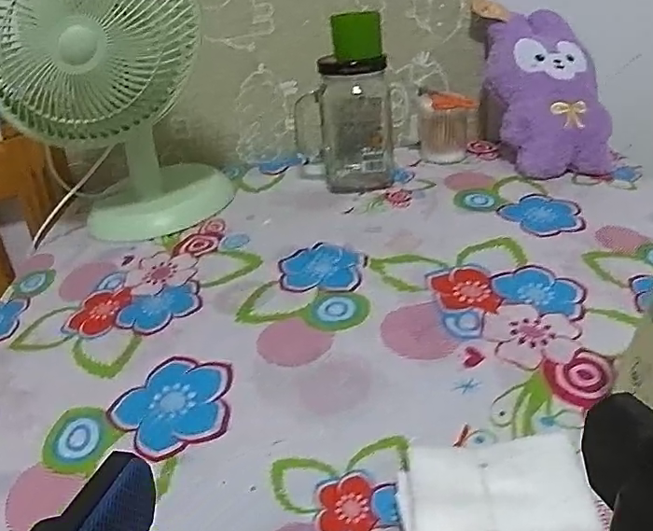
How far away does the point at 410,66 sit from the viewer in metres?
0.690

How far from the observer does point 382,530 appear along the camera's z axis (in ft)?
0.838

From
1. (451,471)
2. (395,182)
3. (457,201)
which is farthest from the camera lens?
(395,182)

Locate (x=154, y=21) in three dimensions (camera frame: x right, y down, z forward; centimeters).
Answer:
(-15.1, -20.7, 44.6)

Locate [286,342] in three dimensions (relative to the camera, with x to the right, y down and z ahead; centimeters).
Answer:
(-2.8, 5.3, 39.5)

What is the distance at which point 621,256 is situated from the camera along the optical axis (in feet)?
1.462

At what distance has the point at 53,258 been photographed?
1.843ft

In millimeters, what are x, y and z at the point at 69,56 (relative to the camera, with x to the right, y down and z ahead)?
(-221, -177, 432)

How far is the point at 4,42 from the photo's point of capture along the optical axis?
1.402ft

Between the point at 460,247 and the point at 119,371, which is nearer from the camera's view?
the point at 119,371

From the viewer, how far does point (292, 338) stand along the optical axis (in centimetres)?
39.9

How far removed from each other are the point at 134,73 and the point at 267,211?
203 mm

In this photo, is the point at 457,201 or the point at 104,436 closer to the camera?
the point at 104,436

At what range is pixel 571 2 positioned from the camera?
25.54 inches

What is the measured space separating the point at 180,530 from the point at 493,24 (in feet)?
2.078

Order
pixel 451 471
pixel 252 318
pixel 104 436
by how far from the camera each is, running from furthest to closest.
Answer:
pixel 252 318 > pixel 104 436 > pixel 451 471

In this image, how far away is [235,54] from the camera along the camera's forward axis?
67.1 centimetres

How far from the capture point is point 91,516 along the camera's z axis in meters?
0.087

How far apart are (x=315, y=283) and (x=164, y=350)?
0.432 ft

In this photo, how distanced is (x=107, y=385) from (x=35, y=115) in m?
0.267

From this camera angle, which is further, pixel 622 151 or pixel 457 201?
pixel 622 151

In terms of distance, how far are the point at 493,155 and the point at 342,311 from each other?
1.188 ft

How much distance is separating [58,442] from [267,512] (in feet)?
0.506
